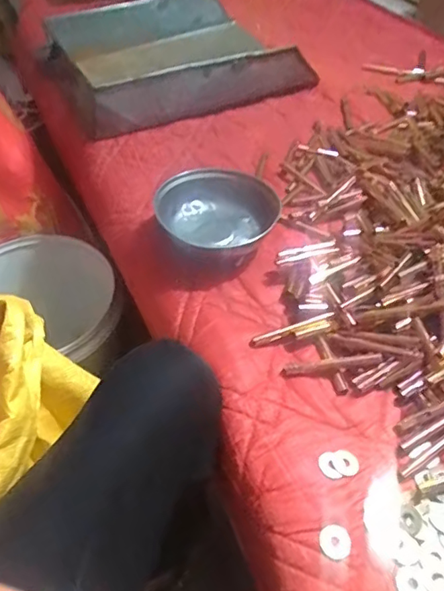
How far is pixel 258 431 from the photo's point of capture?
1.486 ft

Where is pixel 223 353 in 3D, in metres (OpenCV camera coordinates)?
(0.001, 0.056, 0.499)

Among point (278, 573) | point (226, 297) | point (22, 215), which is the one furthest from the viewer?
point (22, 215)

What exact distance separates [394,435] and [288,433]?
0.094 meters

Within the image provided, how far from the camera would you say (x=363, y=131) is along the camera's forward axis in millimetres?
778

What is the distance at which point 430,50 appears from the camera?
39.95 inches

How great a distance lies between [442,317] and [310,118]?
47.0cm

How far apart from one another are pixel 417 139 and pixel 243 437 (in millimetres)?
541

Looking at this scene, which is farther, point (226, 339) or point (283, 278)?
point (283, 278)

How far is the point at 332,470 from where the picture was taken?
429mm

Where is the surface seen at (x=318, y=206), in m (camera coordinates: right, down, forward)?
(0.119, -0.110, 0.635)

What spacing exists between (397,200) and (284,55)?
1.159ft

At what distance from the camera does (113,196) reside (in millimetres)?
677

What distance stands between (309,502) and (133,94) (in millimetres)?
590

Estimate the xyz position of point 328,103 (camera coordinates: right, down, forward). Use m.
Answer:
(0.179, -0.325, 0.863)

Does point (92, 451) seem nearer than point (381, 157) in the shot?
Yes

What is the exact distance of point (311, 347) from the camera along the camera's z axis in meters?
0.518

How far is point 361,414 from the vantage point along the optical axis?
18.54 inches

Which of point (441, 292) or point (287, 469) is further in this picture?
point (441, 292)

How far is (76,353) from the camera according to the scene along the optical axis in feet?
2.437

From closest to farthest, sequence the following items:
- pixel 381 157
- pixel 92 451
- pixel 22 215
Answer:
pixel 92 451
pixel 381 157
pixel 22 215

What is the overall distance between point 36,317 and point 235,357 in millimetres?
234

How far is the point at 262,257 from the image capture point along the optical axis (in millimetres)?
587
